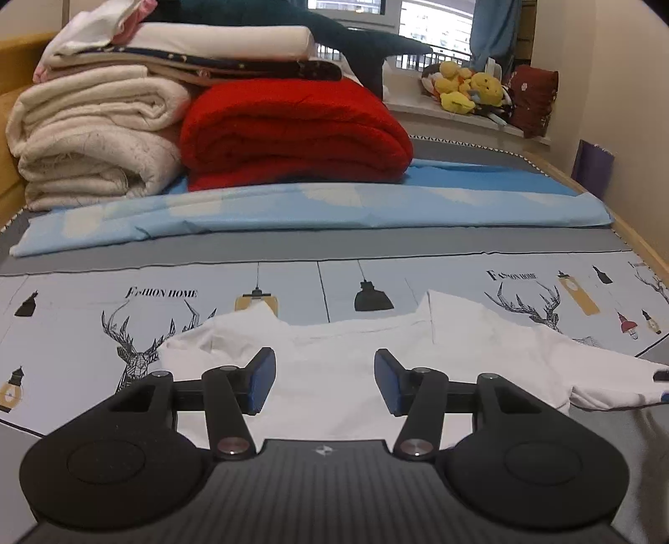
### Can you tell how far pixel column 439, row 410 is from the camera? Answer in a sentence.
The depth of pixel column 439, row 410 is 7.4 centimetres.

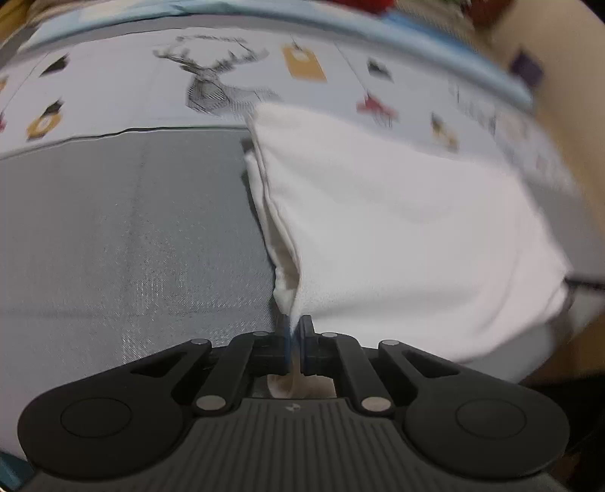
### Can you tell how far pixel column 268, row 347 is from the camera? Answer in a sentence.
The depth of pixel column 268, row 347 is 10.4 centimetres.

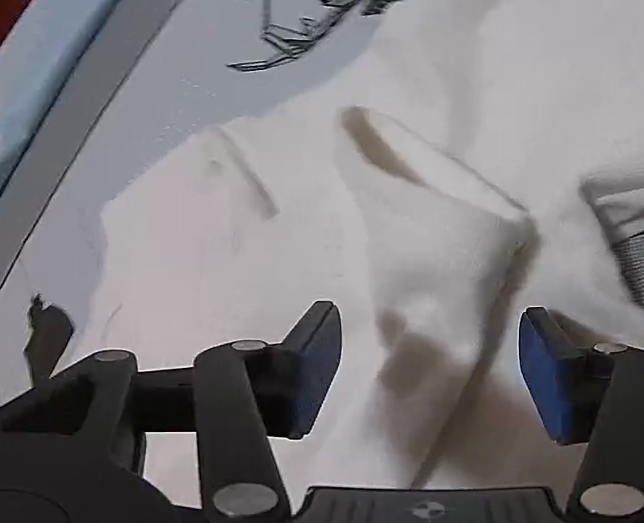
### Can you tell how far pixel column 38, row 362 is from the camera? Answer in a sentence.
The depth of pixel column 38, row 362 is 35.4 centimetres.

